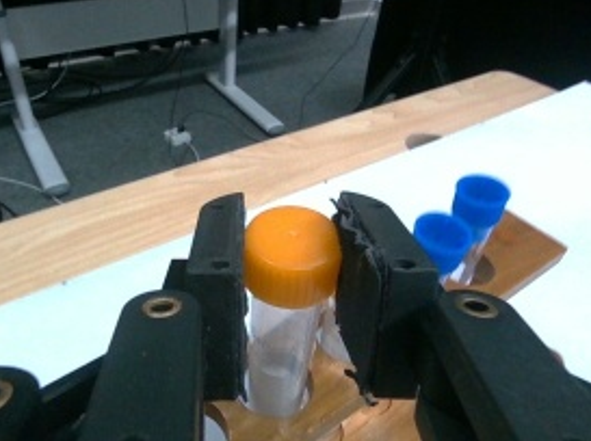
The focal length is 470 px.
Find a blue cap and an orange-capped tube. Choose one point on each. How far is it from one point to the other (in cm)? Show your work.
Blue cap: pixel (442, 234), depth ≈ 13.5 cm
Orange-capped tube: pixel (293, 258), depth ≈ 8.8 cm
Difference in the image plane ≈ 4.8 cm
Depth difference = 13.5 - 8.8 = 4.7 cm
Distance = √(difference in the image plane² + depth difference²) = √(4.8² + 4.7²) = 6.7 cm
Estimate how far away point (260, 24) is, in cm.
230.7
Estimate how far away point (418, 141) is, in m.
0.456
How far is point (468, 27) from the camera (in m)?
1.315
